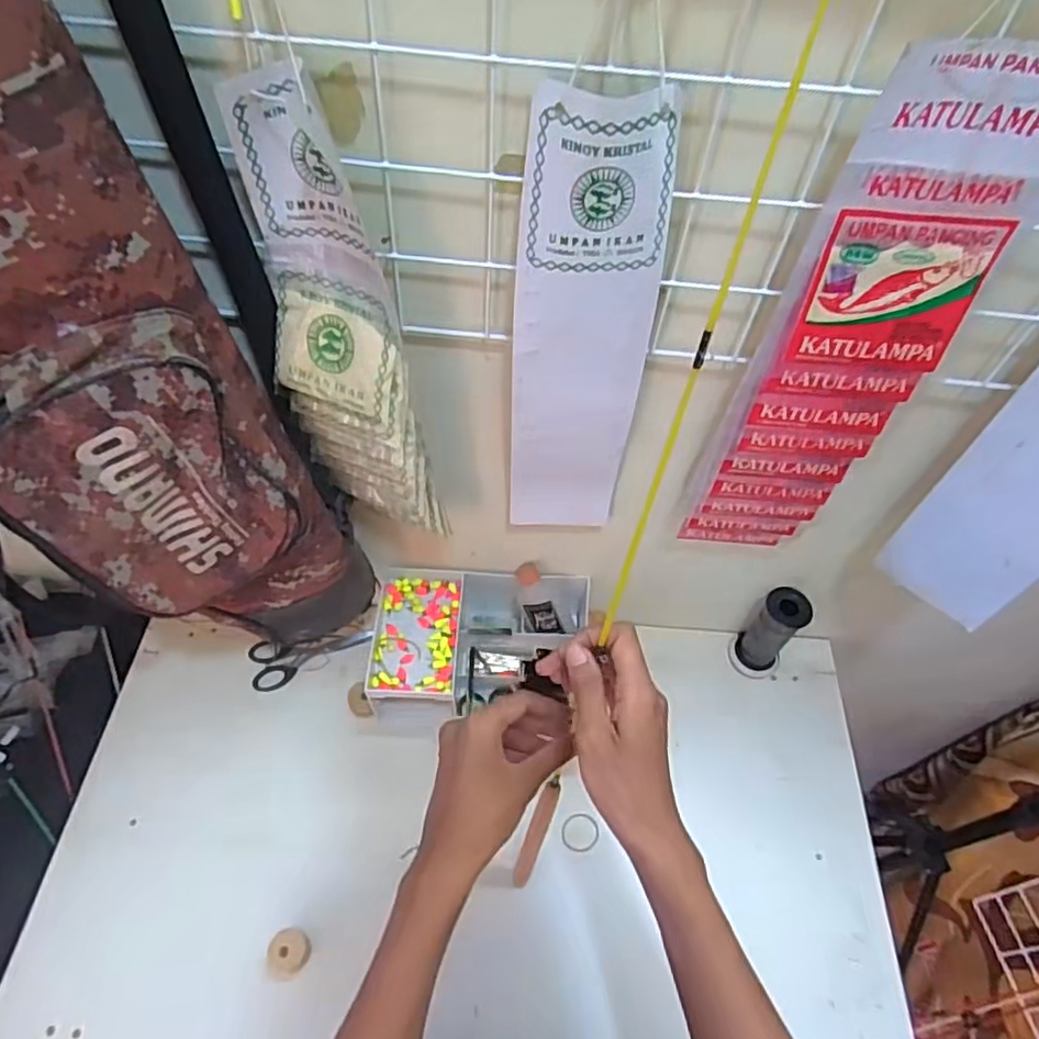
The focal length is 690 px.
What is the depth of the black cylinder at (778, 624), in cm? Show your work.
Edge pixels: (802, 592), (740, 664)
True size: about 10.8 cm
Apparent size = sqrt((802 - 740)^2 + (664 - 592)^2) = 95 px
Depth = focal length * true size / apparent size = 690 * 10.8 / 95 = 78.4 cm
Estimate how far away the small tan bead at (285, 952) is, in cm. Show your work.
Edge pixels: (288, 927), (288, 977)
True size: about 4.7 cm
Apparent size = 977 - 927 = 50 px
Depth = focal length * true size / apparent size = 690 * 4.7 / 50 = 64.9 cm
